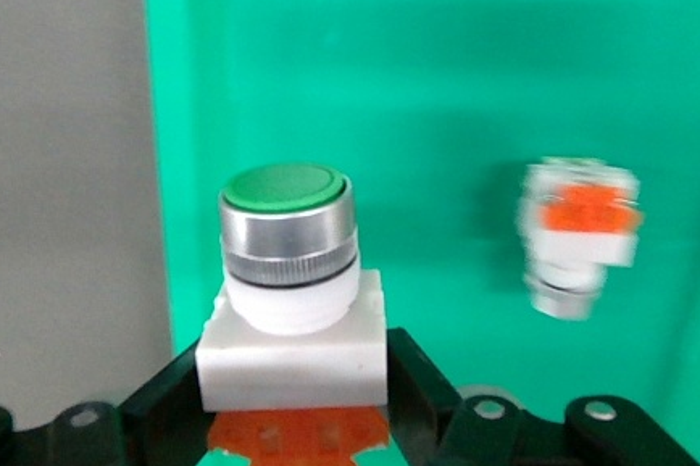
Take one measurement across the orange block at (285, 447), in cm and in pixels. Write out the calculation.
Physical size ≈ 3.3 cm
Endpoints: (225, 449), (387, 444)
Apparent size = √((387 − 225)² + (449 − 444)²) = 162 px
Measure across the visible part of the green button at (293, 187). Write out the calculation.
Physical size ≈ 2.5 cm
Endpoints: (223, 192), (344, 184)
Apparent size = √((344 − 223)² + (192 − 184)²) = 121 px
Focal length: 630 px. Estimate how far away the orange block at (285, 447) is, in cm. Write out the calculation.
Distance from the camera = focal length × physical size / apparent size = 630 × 3.3 / 162 = 12.8 cm
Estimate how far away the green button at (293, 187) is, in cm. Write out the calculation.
Distance from the camera = focal length × physical size / apparent size = 630 × 2.5 / 121 = 13.0 cm
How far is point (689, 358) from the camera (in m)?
0.293
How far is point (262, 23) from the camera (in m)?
0.248
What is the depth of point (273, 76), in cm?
25.6
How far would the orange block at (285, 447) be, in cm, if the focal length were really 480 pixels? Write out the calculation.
Distance from the camera = focal length × physical size / apparent size = 480 × 3.3 / 162 = 9.8 cm
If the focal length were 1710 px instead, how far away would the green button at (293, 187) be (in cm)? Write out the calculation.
Distance from the camera = focal length × physical size / apparent size = 1710 × 2.5 / 121 = 35.3 cm
